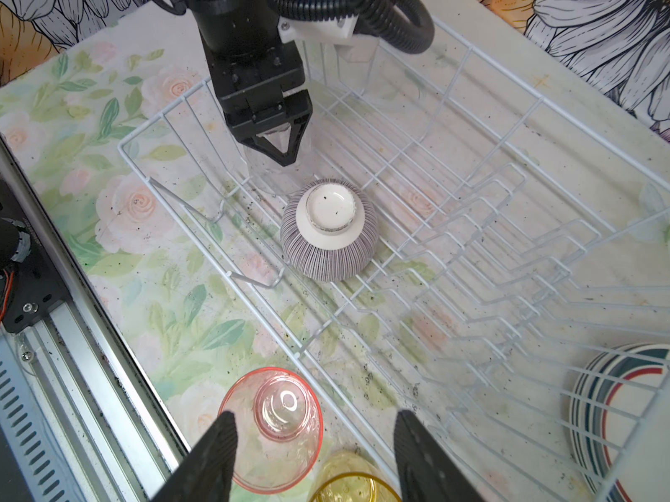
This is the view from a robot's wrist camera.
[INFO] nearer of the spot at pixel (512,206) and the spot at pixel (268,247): spot at pixel (268,247)
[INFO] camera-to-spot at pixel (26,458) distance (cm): 25.9
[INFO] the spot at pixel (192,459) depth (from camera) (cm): 6.6
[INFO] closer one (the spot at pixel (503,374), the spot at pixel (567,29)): spot at pixel (503,374)
